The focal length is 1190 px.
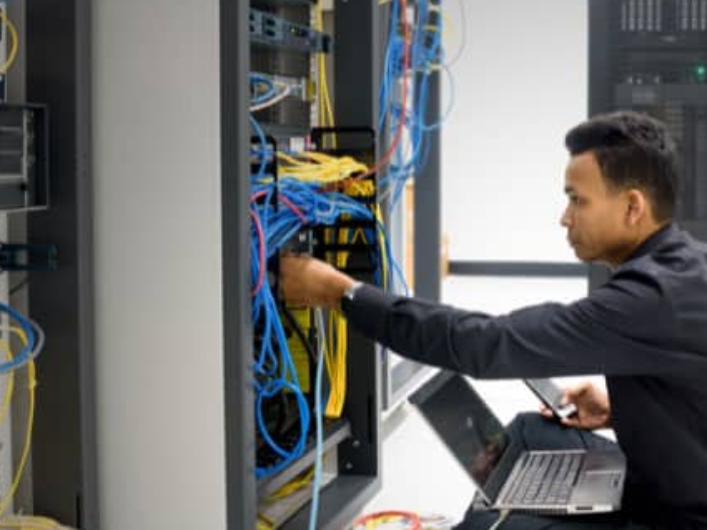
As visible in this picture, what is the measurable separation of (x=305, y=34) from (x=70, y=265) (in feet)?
3.09

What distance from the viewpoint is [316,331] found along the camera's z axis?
2.63m

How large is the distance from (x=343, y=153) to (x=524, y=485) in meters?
0.87

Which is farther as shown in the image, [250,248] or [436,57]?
[436,57]

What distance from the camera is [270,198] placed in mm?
2208

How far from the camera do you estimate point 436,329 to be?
2078mm

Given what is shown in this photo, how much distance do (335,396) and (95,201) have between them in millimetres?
946

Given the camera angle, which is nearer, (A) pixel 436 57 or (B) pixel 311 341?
(B) pixel 311 341

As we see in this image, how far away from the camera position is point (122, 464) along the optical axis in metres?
1.99

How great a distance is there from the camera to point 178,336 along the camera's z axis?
6.34 ft

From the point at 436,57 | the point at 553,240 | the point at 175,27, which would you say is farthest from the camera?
the point at 553,240

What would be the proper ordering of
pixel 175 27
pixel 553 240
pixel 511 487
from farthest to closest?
pixel 553 240 → pixel 511 487 → pixel 175 27

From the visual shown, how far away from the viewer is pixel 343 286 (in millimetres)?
2169

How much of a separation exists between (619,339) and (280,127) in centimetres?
95

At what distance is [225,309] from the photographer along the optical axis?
190 cm

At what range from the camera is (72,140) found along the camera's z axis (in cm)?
190

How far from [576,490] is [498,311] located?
3.80 meters

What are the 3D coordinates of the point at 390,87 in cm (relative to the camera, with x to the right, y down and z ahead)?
(10, -48, 322)

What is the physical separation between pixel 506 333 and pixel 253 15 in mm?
800

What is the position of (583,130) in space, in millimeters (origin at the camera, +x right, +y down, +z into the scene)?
(435, -255, 2243)

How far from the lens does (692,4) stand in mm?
5303

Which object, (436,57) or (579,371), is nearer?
(579,371)

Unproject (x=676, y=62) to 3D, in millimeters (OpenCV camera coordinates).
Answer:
(1459, -918, 5335)
